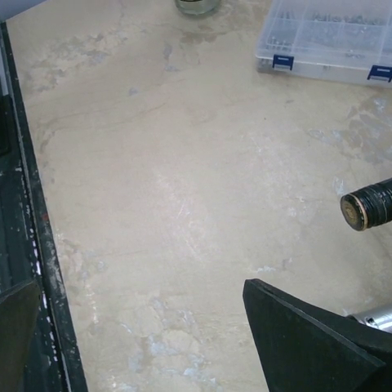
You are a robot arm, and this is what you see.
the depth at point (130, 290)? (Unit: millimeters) 418 millimeters.
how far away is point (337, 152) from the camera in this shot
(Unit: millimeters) 466 millimeters.
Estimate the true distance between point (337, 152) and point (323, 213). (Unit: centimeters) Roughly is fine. 8 centimeters.
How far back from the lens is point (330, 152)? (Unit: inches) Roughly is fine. 18 inches.
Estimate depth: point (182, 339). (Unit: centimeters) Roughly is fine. 39 centimeters.
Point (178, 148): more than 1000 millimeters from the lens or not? No.
